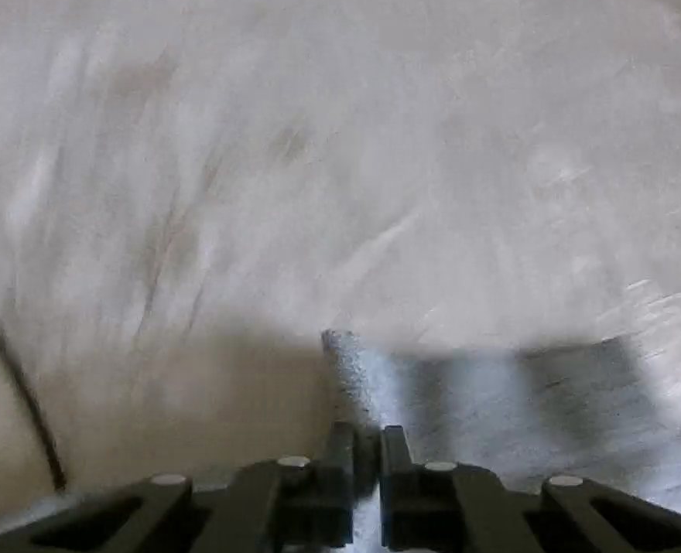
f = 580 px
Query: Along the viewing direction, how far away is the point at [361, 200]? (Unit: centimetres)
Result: 23.8 centimetres.
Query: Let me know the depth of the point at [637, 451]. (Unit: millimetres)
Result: 188 millimetres.
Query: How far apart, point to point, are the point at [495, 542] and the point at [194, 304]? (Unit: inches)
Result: 6.2 inches.
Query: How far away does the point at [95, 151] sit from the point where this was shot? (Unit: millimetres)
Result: 241 millimetres.
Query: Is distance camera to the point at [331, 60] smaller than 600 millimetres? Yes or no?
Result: Yes.
